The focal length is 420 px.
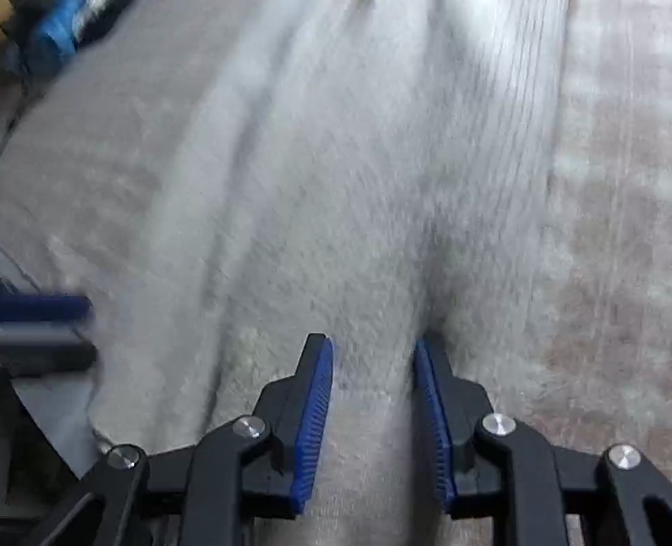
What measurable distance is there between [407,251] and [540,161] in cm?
6.0

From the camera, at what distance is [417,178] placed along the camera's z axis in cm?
14.5

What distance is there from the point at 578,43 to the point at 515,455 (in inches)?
6.84

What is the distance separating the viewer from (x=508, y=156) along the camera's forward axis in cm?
13.8

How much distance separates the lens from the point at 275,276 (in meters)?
0.156

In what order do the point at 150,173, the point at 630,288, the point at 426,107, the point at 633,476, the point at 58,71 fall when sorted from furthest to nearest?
1. the point at 58,71
2. the point at 150,173
3. the point at 426,107
4. the point at 630,288
5. the point at 633,476

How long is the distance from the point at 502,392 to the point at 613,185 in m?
0.083

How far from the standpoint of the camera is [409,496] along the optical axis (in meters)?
0.115

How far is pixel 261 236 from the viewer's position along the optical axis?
0.541ft

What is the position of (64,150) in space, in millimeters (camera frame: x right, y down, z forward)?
(-238, -98, 301)

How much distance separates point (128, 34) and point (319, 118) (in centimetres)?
30.6

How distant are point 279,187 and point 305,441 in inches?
4.39

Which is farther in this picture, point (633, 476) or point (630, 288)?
point (630, 288)

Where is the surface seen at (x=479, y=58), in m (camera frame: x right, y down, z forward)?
(0.058, -0.088, 0.150)

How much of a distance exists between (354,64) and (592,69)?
0.354 ft

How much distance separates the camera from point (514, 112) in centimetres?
14.1

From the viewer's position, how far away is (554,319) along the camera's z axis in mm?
122

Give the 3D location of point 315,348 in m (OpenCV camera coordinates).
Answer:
(-0.006, 0.022, 0.120)

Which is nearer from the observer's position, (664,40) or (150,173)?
(664,40)

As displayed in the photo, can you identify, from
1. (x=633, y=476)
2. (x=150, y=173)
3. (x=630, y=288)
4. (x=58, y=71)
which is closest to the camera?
(x=633, y=476)

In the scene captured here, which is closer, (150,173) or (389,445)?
(389,445)

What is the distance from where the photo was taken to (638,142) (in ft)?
0.410

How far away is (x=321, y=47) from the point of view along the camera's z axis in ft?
0.627
